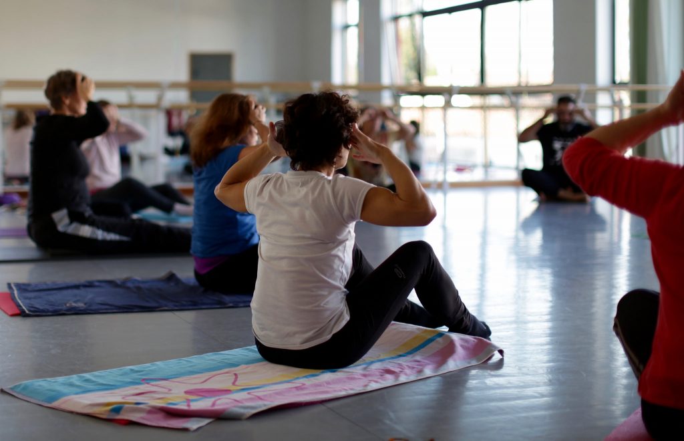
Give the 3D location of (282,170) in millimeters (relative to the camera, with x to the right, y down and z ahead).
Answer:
(-601, -506, 8570)

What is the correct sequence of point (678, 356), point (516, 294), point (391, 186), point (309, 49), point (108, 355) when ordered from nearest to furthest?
point (678, 356)
point (108, 355)
point (516, 294)
point (391, 186)
point (309, 49)

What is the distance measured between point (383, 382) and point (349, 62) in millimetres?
12860

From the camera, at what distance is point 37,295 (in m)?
3.41

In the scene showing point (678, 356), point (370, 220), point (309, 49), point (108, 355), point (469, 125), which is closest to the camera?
point (678, 356)

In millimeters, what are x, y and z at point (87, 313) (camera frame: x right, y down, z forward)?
(-956, 347, 3162)

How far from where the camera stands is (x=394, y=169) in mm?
2084

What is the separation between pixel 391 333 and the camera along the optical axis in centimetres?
260

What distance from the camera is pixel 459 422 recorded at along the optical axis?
1.94 meters

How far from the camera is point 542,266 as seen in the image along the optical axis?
415 centimetres

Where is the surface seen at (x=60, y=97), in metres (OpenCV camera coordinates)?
(-1.45, -0.63, 4.33)

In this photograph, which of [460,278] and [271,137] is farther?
[460,278]

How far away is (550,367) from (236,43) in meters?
13.3

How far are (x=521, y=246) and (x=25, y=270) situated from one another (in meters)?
2.68

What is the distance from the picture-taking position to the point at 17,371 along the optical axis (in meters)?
2.38

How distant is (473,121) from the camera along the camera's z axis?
11898 mm

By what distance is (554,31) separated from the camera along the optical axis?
31.6ft

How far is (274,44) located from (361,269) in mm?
13209

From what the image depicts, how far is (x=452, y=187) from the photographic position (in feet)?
29.2

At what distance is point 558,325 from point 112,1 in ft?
41.4

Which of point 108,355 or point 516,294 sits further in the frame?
point 516,294

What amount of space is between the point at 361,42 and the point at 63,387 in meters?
12.2
